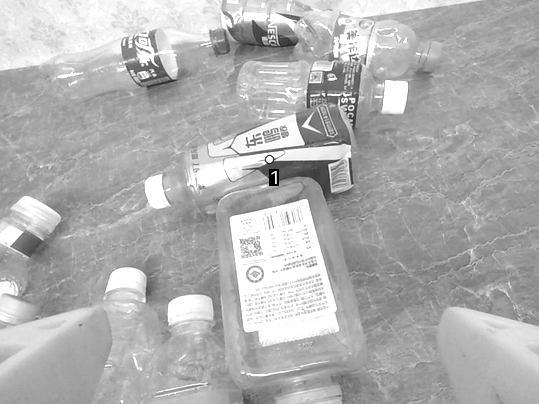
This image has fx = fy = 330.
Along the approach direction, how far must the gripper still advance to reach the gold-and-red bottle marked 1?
0.179 m along the approach axis.
